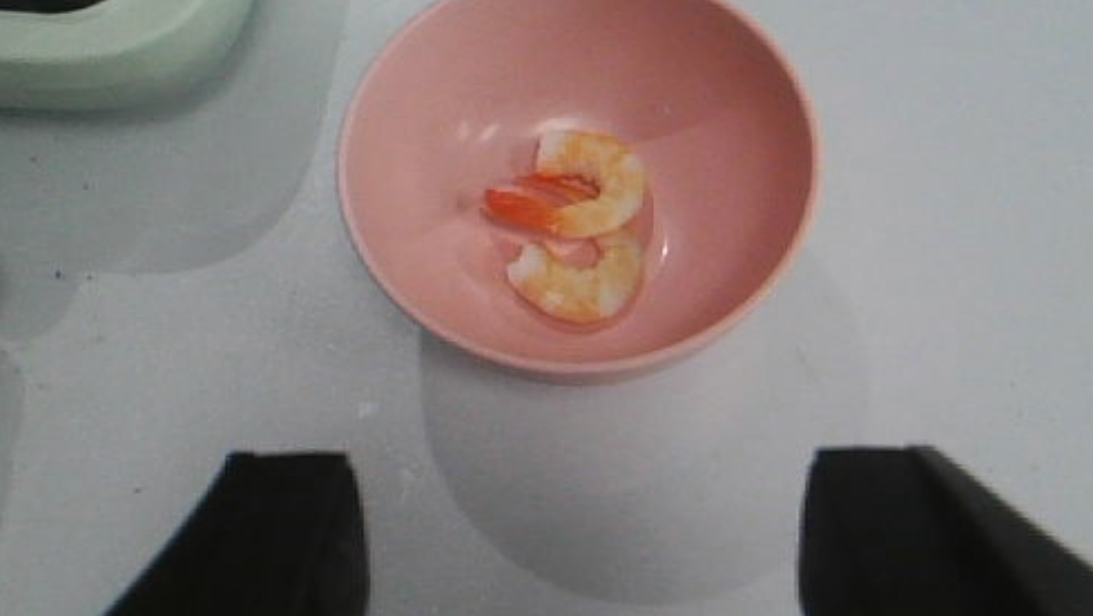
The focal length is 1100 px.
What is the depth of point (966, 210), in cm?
35.9
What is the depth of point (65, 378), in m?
0.344
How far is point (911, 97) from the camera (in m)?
0.381
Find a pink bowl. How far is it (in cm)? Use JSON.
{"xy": [621, 50], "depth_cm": 35.1}
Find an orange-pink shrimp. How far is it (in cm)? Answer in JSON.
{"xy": [592, 170], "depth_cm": 35.3}
